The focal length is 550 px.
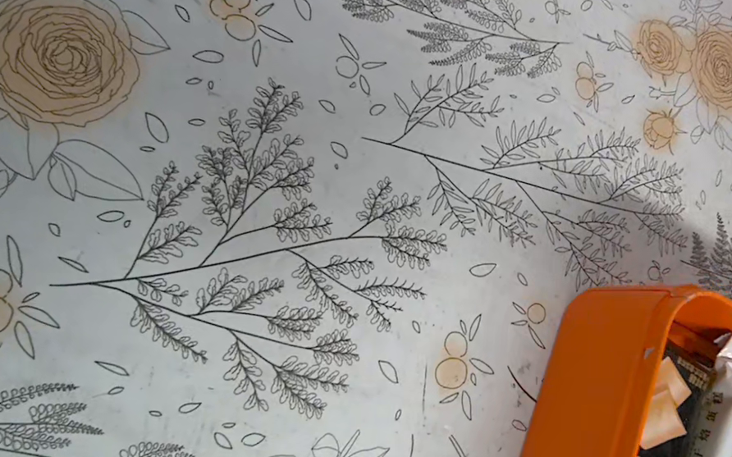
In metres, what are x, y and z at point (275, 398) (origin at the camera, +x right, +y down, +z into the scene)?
(-0.027, 0.052, 0.195)

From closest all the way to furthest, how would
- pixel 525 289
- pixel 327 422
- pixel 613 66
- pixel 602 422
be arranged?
pixel 602 422, pixel 327 422, pixel 525 289, pixel 613 66

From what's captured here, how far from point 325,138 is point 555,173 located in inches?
3.80

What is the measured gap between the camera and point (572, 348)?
0.672 feet

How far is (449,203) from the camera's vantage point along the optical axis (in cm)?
21.4

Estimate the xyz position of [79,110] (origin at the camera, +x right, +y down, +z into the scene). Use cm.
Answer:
(-8.2, -3.3, 19.0)

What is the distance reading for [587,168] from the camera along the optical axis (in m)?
0.230

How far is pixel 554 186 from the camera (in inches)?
8.88

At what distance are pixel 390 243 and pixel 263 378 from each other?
60 mm

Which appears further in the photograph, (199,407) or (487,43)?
(487,43)

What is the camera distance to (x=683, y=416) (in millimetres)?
195

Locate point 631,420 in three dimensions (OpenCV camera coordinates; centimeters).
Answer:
(8.3, 5.7, 16.1)

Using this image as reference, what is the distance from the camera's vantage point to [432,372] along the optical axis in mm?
207

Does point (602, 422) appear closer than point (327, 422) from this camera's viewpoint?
Yes

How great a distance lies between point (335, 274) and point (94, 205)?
0.241ft

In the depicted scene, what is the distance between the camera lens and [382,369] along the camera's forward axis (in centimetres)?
20.3

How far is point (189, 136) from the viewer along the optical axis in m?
0.196

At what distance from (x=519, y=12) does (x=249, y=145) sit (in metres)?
0.123

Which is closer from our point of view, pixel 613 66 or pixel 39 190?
pixel 39 190

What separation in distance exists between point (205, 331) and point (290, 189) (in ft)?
0.164

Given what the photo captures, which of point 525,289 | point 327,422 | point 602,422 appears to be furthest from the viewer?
point 525,289

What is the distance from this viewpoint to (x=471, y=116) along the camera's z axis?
220mm

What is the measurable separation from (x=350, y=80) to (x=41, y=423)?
0.134 m
